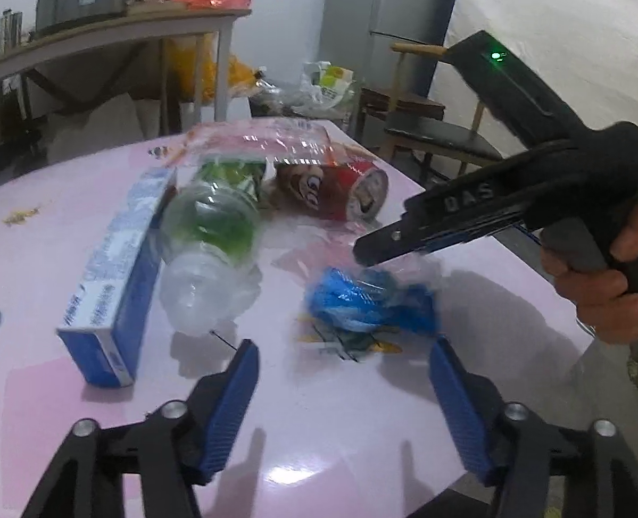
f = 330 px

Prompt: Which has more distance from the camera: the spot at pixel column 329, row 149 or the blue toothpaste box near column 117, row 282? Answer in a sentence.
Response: The spot at pixel column 329, row 149 is further.

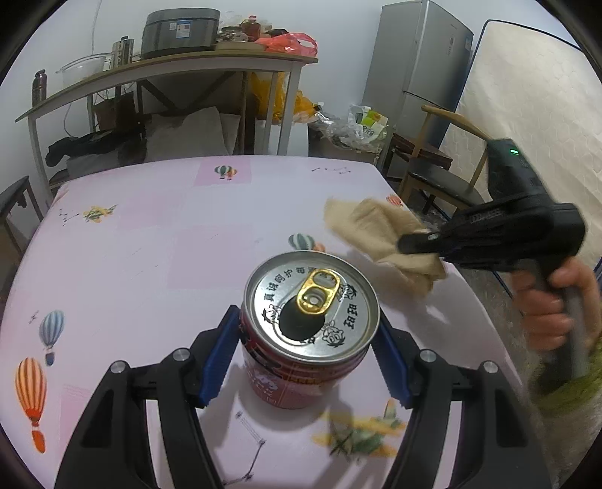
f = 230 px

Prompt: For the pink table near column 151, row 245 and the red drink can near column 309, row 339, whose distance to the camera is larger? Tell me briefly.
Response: Farther: the pink table

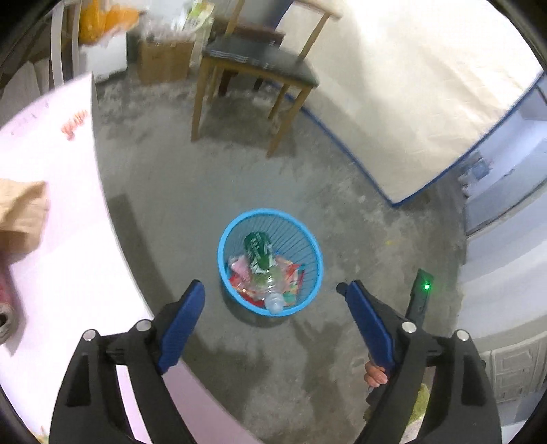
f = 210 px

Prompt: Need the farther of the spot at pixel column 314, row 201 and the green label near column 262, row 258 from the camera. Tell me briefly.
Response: Probably the spot at pixel column 314, row 201.

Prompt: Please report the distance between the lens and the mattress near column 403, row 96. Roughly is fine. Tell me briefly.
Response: 77 cm.

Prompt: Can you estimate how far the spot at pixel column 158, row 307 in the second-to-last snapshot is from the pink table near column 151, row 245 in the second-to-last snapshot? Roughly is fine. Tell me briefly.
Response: 9 cm or so.

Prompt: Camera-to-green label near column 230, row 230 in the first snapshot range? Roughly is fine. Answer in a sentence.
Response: I'd estimate 19 cm.

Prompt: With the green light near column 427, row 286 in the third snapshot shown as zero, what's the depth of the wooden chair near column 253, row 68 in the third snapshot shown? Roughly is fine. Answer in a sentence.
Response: The wooden chair near column 253, row 68 in the third snapshot shown is farther by 29 cm.

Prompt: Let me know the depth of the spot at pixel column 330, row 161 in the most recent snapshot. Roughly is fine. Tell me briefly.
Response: Somewhere near 107 cm.

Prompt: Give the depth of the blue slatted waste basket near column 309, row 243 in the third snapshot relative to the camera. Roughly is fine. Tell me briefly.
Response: 53 cm or so.

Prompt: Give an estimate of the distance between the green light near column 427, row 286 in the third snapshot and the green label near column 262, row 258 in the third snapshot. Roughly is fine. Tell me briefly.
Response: Approximately 35 cm.

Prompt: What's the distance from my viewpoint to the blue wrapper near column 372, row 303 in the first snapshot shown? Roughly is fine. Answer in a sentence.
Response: The camera is 18 cm from the blue wrapper near column 372, row 303 in the first snapshot shown.

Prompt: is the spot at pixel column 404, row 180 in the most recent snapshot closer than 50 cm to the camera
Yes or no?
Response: no

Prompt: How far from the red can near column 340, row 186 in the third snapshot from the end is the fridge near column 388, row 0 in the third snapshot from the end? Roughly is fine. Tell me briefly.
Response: Roughly 176 cm.

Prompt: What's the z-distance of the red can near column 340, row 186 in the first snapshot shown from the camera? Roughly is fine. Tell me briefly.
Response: Estimated at 27 cm.

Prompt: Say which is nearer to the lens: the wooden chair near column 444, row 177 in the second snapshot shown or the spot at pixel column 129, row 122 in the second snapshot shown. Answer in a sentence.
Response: The wooden chair near column 444, row 177 in the second snapshot shown sits closer.

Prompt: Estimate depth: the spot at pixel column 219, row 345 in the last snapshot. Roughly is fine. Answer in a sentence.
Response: It's roughly 52 cm from the lens.

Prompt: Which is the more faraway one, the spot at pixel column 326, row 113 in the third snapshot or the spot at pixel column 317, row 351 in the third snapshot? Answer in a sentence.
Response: The more distant is the spot at pixel column 326, row 113 in the third snapshot.

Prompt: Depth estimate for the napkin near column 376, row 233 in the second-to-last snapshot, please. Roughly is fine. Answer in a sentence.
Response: The napkin near column 376, row 233 in the second-to-last snapshot sits about 21 cm away.

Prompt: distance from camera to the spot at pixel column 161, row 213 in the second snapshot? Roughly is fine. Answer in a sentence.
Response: The depth is 27 cm.

